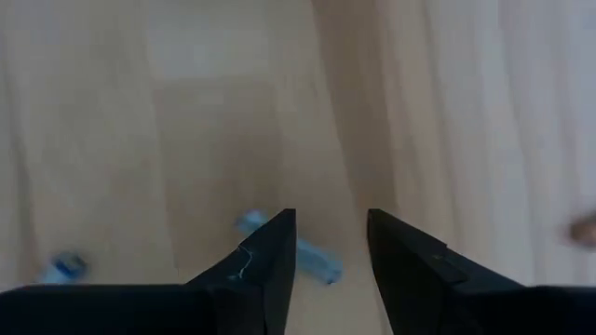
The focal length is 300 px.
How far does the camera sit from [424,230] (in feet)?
0.429

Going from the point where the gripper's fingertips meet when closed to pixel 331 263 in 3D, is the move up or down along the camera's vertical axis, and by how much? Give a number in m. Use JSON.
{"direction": "down", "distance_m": 0.020}

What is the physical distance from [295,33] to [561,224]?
149 mm

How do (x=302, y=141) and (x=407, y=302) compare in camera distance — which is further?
(x=302, y=141)

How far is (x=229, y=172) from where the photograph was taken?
0.119 meters

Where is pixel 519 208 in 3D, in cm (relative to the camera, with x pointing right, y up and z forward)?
(10.0, -1.8, 13.8)

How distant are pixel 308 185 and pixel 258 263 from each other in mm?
60

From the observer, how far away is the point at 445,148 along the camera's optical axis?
13.2 cm

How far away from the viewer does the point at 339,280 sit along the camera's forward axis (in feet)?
0.410

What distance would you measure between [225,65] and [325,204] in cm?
6.8

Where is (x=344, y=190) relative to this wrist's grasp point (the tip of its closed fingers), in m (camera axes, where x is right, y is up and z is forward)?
(0.007, 0.010, 0.016)

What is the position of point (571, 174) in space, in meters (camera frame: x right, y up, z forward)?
(0.128, -0.003, 0.142)

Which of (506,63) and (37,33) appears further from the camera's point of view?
(506,63)

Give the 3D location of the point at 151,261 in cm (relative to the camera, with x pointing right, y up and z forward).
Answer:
(-5.7, -3.5, 11.4)

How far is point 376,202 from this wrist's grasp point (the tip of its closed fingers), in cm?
2.8

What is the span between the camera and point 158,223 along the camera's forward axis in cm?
11.5

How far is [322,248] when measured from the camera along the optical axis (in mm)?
124

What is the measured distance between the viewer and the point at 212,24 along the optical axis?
0.385 ft

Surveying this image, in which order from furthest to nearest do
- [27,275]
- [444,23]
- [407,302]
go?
[444,23]
[27,275]
[407,302]

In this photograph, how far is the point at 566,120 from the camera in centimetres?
14.1

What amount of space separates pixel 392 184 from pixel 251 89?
0.070 meters

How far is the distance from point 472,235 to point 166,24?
155mm

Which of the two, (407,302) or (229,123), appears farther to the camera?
(229,123)

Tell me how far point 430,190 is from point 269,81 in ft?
0.269

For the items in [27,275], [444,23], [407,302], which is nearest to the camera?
[407,302]

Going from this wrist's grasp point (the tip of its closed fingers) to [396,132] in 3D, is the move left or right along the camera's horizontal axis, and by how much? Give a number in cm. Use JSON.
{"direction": "right", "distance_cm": 3.0}

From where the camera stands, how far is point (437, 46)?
0.131 metres
